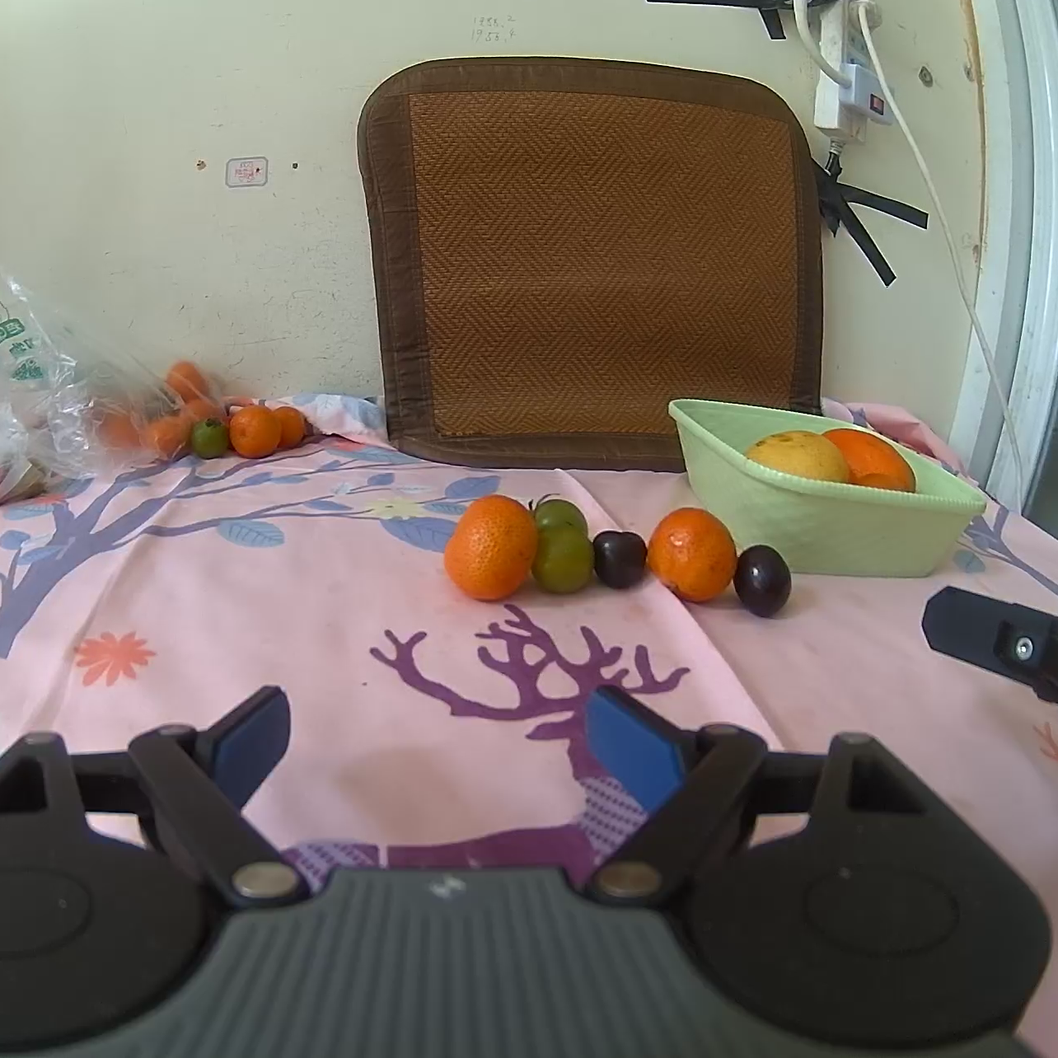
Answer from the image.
will need to grip the dark plum located at <620, 558>, how wide is it
Tell me briefly. 2.3 centimeters
the dark plum located at <620, 558> vs the brown woven mat located at <597, 259>, which is further away
Tell me briefly. The brown woven mat sits farther back.
Can you tell how far the green fruit located at <208, 440> is from the camera? Tell me briefly. The camera is 41.0 centimeters from the green fruit located at <208, 440>.
Tell me the distance from the viewpoint to the green basket located at <844, 523>. Tell me briefly. 25.3 centimeters, roughly.
